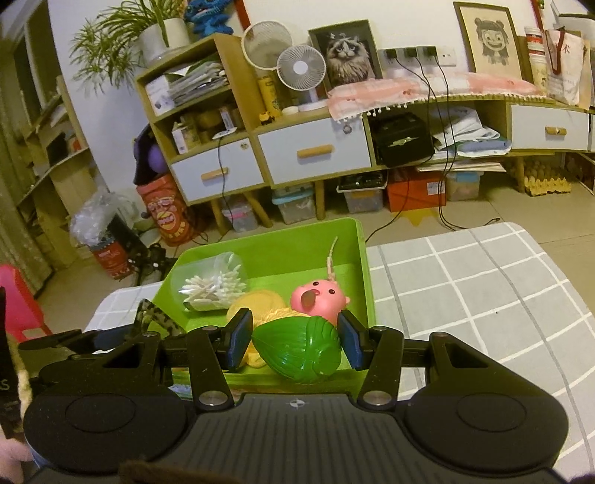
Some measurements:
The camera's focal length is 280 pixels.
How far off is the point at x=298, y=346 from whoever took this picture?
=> 4.8 inches
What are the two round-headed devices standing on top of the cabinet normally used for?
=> They are fans, used to blow air and keep people cool.
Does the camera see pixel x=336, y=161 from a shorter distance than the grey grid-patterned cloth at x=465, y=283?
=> no
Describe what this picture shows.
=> A robot gripper reaches toward a green bin of small items on a grid-patterned cloth, with shelves, drawers, fans and framed pictures in the room behind.
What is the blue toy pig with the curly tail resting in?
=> The toy pig is pink, not blue.
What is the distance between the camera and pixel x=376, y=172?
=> 37.3 inches
